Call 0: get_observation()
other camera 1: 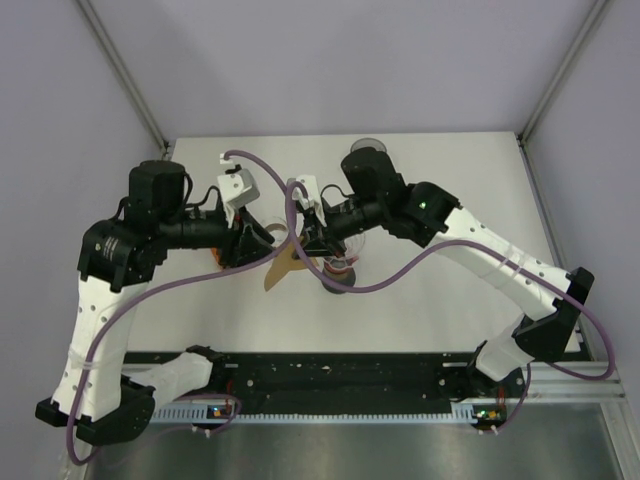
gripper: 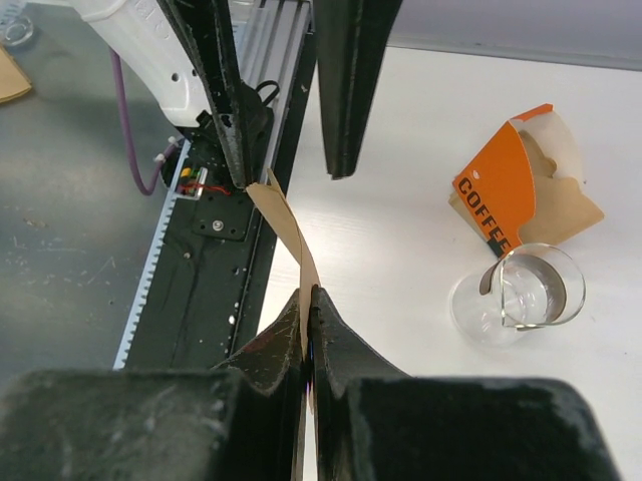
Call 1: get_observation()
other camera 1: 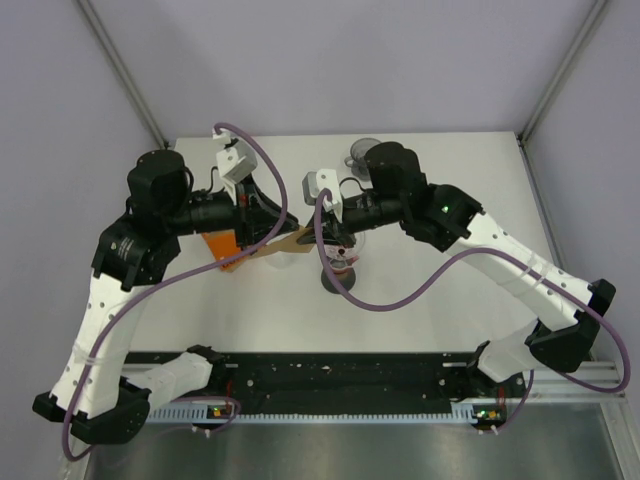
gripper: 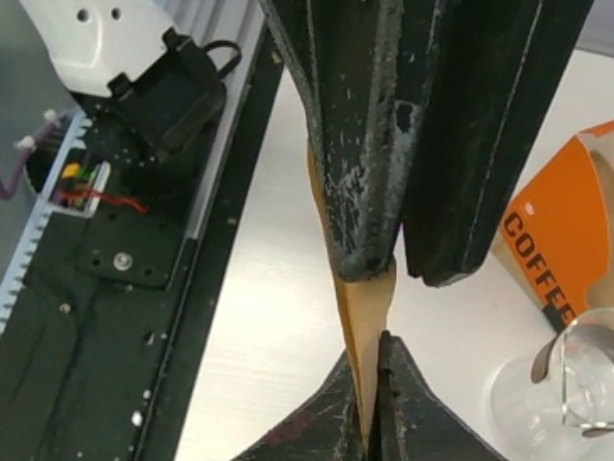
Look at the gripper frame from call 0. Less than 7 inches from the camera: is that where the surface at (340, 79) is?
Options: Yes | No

Yes

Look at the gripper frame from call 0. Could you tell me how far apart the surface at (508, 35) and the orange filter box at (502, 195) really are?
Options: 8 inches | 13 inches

13 inches

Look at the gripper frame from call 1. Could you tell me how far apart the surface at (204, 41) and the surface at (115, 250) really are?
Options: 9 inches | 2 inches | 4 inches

9 inches

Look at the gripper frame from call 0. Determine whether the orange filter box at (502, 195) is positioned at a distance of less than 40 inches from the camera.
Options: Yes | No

Yes

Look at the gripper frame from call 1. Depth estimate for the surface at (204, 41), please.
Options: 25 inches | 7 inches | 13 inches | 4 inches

25 inches

